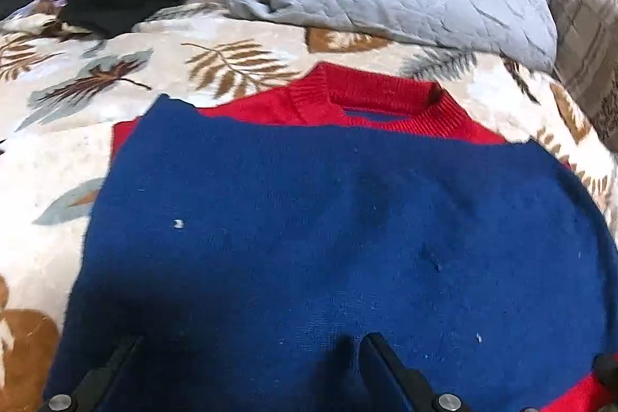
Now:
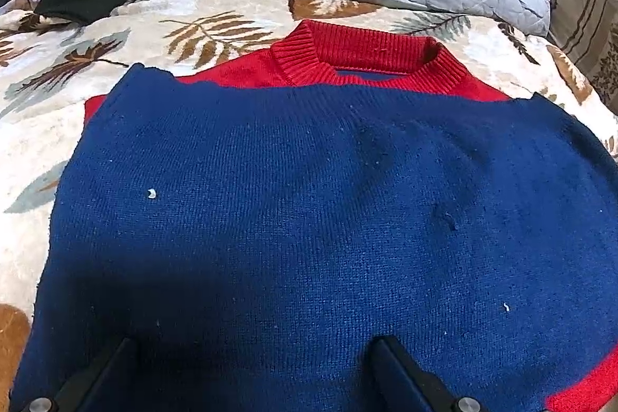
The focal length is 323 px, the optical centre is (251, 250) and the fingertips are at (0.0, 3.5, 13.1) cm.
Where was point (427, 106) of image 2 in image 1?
[425, 152]
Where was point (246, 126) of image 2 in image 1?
[261, 163]
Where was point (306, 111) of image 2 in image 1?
[316, 153]
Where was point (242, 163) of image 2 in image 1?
[257, 197]
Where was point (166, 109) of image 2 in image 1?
[189, 142]
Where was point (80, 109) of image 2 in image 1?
[106, 130]
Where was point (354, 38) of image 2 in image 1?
[365, 81]
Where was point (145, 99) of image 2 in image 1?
[171, 132]
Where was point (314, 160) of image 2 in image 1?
[320, 199]
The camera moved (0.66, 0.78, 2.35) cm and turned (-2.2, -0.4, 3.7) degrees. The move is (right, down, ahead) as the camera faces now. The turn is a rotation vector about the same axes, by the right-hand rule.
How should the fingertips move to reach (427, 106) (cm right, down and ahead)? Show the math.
Match in image 1: (425, 152)
Lens distortion: too large to triangulate
Estimated depth ≈ 17.0 cm
Right of the camera ≈ 11.2 cm
Down from the camera ≈ -9.2 cm
Offset = (right, down, depth) − fingertips = (11.2, -9.2, 17.0) − (0.0, 3.5, 13.1) = (11.2, -12.7, 3.9) cm
Would closing now pinch that exact spot? no
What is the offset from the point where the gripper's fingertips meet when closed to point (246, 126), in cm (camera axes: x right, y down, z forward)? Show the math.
Match in image 1: (261, 163)
Lens distortion: too large to triangulate
Estimated depth ≈ 15.4 cm
Right of the camera ≈ -0.3 cm
Down from the camera ≈ -6.2 cm
Offset = (right, down, depth) − fingertips = (-0.3, -6.2, 15.4) − (0.0, 3.5, 13.1) = (-0.3, -9.7, 2.3) cm
Would closing now pinch that exact spot? no
